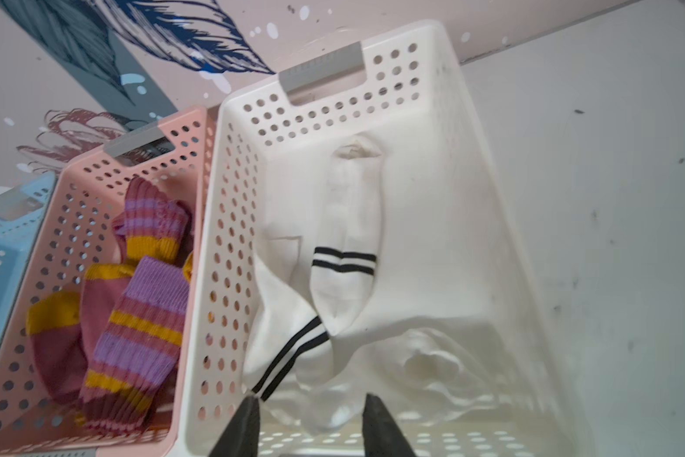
The planar move that aligns the end effector with the pink basket at column 28, row 435 is 0.255 m to the left and 0.177 m down.
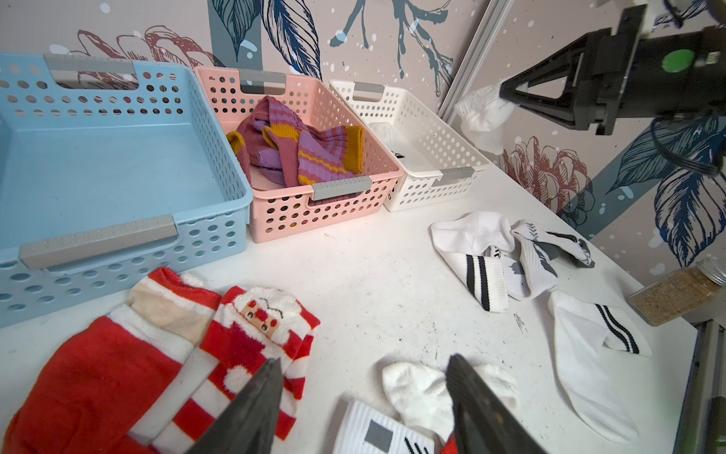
The planar move that aligns the end effector with the small white sock at column 414, row 385 is 0.047 m to the right and 0.137 m down.
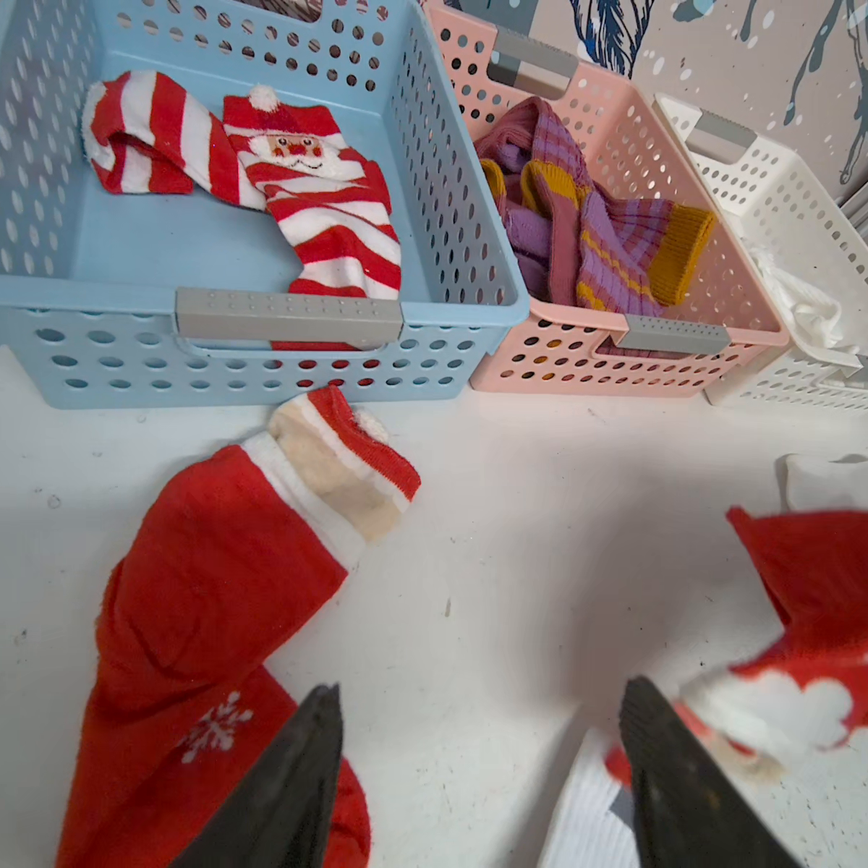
The planar move that aligns the end effector with the blue basket at column 67, row 263 is 0.201 m to the left and 0.046 m up.
